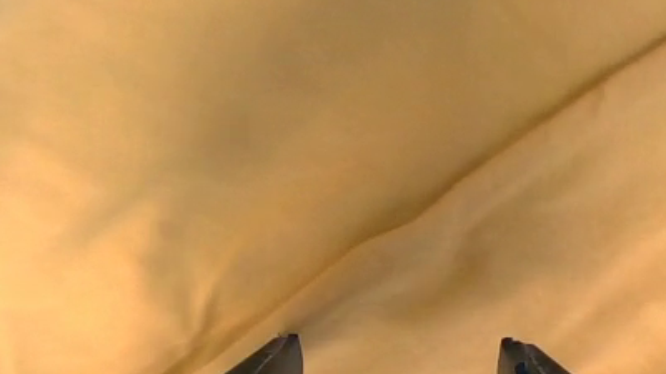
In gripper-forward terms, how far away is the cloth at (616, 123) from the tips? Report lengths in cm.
4.6 cm
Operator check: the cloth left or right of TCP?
right
